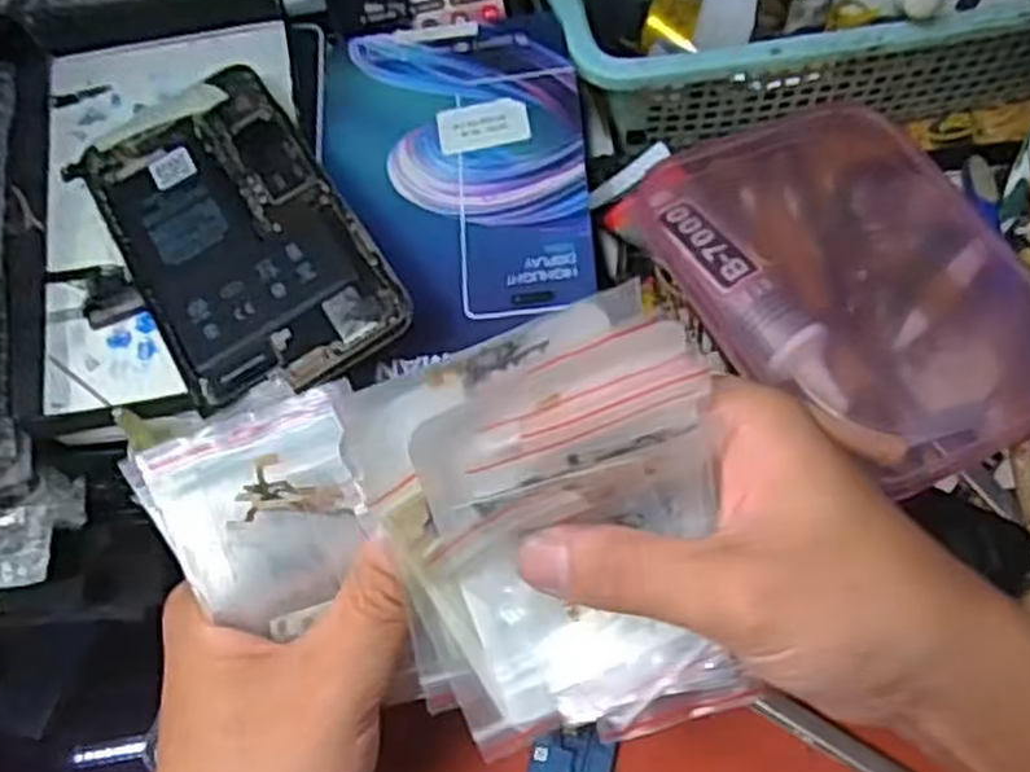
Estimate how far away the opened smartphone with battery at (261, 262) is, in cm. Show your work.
Edges: (170, 99), (319, 384)
Physical size ~ 11.3 cm
Size in pixels = sqrt((319 - 170)**2 + (384 - 99)**2) = 322 px
Focal length ~ 920 px
Depth = focal length * physical size / size in pixels = 920 * 11.3 / 322 = 32.3 cm
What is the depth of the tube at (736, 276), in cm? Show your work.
Edges: (837, 111), (837, 426)
Physical size ~ 12.6 cm
Size in pixels = 426 - 111 = 315 px
Depth = focal length * physical size / size in pixels = 920 * 12.6 / 315 = 36.8 cm
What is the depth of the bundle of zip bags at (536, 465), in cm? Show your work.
Edges: (502, 334), (633, 734)
Physical size ~ 11.5 cm
Size in pixels = sqrt((633 - 502)**2 + (734 - 334)**2) = 421 px
Depth = focal length * physical size / size in pixels = 920 * 11.5 / 421 = 25.1 cm
